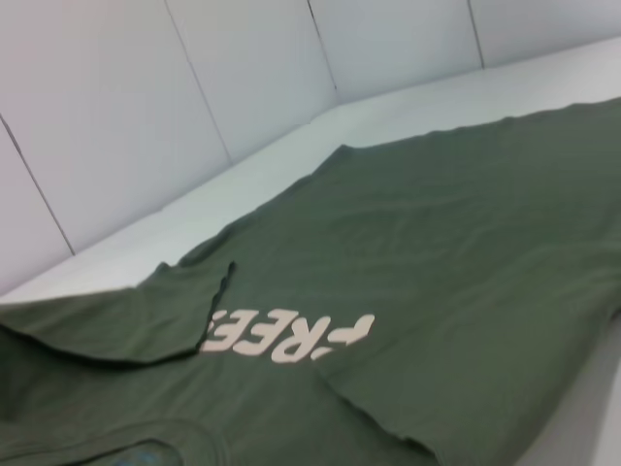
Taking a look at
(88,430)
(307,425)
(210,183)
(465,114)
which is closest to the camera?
(307,425)

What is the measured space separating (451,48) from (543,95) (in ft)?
1.407

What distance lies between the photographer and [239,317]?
50.2 cm

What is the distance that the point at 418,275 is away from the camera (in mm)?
455

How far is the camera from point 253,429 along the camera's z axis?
13.84 inches

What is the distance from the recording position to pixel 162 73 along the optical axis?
1122 millimetres

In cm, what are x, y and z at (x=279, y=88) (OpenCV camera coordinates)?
(-8.3, -33.6, 135.1)

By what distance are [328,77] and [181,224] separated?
71.2cm

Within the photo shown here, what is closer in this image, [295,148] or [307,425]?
[307,425]

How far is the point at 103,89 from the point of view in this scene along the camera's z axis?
3.382 feet

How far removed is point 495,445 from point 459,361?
6.9 centimetres

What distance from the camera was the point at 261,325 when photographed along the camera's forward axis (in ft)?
1.553

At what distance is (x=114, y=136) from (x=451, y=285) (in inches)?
31.50

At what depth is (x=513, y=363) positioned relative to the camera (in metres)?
0.314

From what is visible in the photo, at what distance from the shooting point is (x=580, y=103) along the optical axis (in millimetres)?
737

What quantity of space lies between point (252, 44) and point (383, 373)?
1.080 metres

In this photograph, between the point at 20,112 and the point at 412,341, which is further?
the point at 20,112

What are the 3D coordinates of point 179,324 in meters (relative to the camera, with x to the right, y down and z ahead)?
(-0.124, 0.082, 0.539)

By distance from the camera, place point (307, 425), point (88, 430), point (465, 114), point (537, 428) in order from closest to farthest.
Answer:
point (537, 428) < point (307, 425) < point (88, 430) < point (465, 114)

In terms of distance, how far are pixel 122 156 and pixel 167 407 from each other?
2.422ft

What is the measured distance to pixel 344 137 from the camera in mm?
1097

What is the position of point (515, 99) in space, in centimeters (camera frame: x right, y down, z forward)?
(30.0, -20.3, 88.8)

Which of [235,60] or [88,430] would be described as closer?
[88,430]
